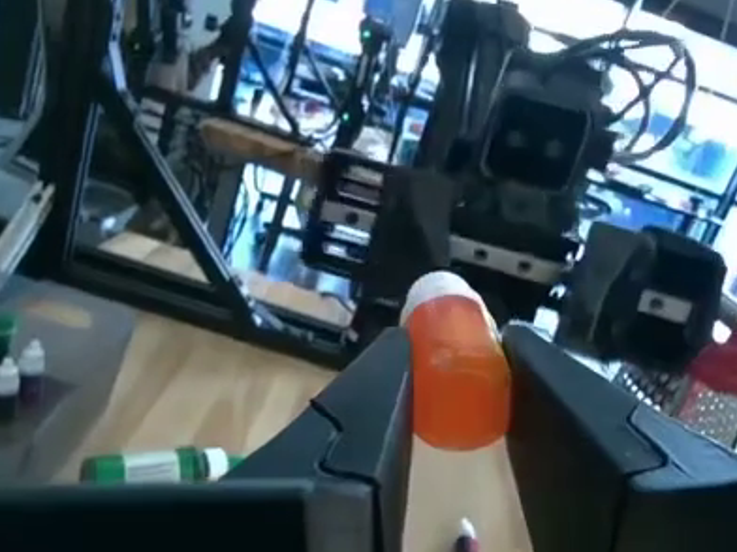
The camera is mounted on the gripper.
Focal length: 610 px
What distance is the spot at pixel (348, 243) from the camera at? 28.6 cm
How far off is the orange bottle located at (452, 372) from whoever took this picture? 9.3 cm
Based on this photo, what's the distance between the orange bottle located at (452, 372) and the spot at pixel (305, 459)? 3.6 cm
